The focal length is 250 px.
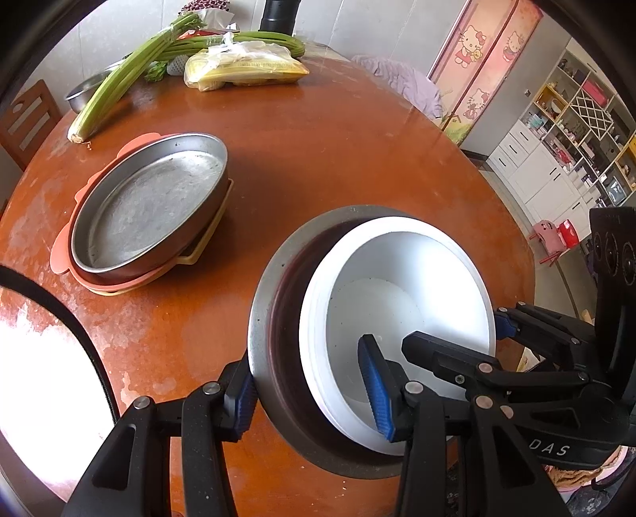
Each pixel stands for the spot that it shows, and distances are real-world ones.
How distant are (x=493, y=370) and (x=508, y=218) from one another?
0.36 meters

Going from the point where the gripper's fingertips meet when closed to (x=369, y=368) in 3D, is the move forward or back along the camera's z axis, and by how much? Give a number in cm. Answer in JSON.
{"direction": "back", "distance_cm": 3.4}

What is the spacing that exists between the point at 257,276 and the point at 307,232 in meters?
0.07

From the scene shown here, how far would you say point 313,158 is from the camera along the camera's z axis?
242mm

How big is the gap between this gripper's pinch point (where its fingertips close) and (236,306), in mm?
60

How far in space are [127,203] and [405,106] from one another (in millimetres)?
546

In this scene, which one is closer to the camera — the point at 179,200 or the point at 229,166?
the point at 179,200

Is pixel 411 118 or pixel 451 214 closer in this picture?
pixel 451 214

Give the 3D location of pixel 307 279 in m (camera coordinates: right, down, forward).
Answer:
(-0.003, 0.001, 0.105)

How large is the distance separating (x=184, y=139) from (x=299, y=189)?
117mm

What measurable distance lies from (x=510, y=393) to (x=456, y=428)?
0.04 metres

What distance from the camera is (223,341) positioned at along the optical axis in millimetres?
144

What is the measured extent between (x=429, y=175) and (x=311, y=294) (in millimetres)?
292

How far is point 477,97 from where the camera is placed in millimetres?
1262

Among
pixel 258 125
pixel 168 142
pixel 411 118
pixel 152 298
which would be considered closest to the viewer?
pixel 152 298

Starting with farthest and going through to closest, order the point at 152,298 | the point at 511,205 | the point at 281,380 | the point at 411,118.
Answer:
1. the point at 511,205
2. the point at 411,118
3. the point at 152,298
4. the point at 281,380

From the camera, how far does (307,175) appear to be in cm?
22.7

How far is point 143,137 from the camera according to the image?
165mm

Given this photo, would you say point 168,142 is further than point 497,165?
No

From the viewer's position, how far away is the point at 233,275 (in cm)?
16.5

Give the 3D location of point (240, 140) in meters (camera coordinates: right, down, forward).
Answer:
(-0.084, -0.154, 0.235)

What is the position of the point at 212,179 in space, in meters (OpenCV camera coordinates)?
(-0.076, -0.073, 0.158)

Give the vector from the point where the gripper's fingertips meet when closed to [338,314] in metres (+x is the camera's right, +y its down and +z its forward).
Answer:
(0.013, -0.015, 0.000)

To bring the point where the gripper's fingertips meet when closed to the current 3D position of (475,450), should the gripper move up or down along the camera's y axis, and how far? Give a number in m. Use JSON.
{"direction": "down", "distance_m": 0.018}

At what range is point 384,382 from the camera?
0.08 meters

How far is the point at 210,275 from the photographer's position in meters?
0.16

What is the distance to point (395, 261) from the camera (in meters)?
0.13
